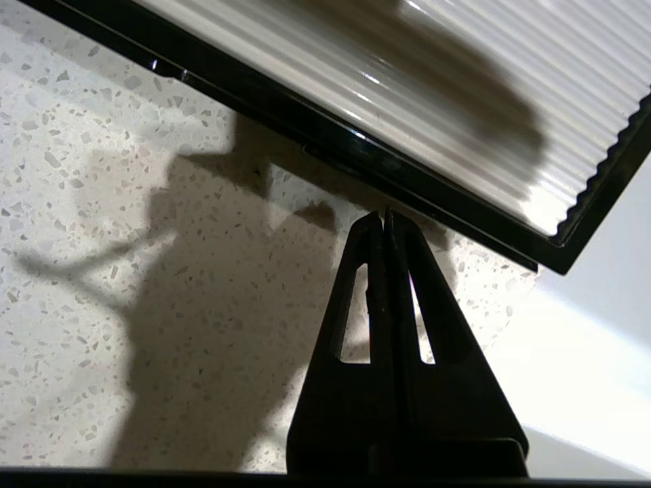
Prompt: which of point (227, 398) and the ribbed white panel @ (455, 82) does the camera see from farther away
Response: Point (227, 398)

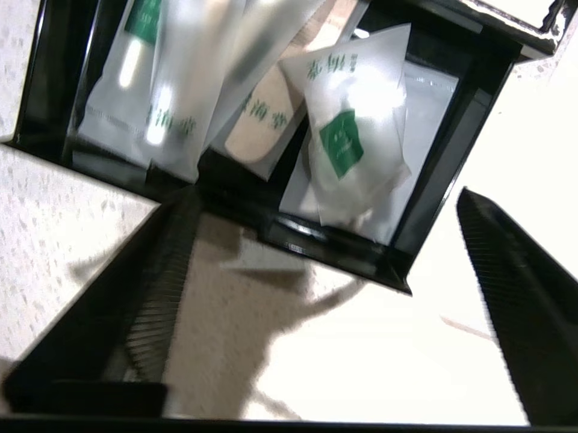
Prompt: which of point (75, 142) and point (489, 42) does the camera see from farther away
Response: Point (75, 142)

